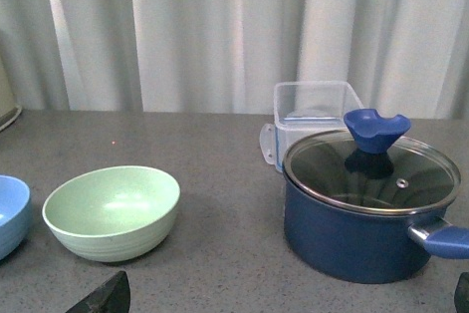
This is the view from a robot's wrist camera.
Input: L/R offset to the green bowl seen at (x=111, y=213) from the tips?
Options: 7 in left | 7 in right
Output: 7 in left
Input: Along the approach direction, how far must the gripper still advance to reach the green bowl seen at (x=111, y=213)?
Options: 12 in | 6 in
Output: 12 in
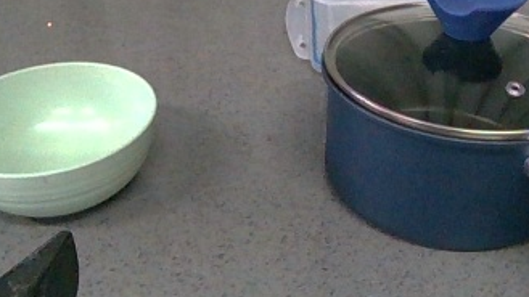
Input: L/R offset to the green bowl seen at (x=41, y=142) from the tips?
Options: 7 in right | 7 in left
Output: 7 in left
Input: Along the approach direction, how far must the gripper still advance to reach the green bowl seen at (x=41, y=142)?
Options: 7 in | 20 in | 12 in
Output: 12 in
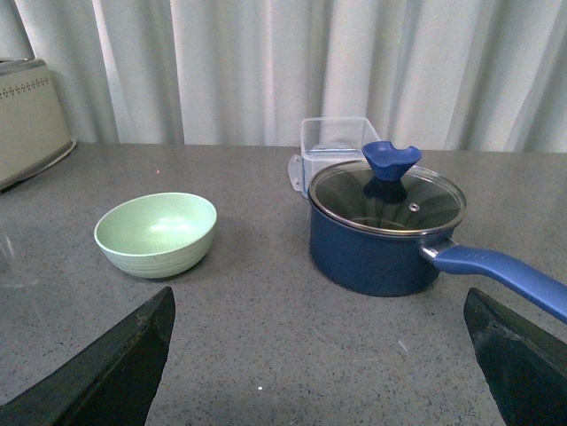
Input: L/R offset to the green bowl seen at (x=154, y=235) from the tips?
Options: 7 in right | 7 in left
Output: 7 in left
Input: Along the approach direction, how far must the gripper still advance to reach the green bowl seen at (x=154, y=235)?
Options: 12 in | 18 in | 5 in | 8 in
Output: 12 in
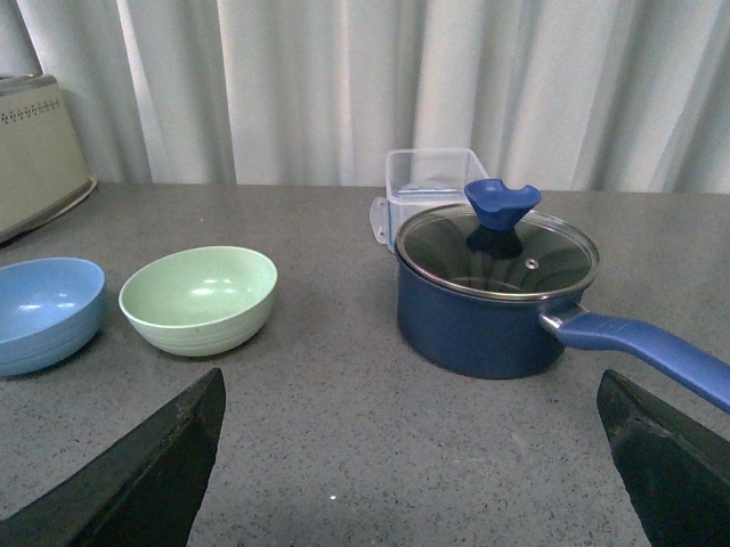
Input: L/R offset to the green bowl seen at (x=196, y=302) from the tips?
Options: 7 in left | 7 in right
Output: 7 in left
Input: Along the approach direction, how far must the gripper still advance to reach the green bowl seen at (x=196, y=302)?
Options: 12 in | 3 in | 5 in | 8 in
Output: 12 in
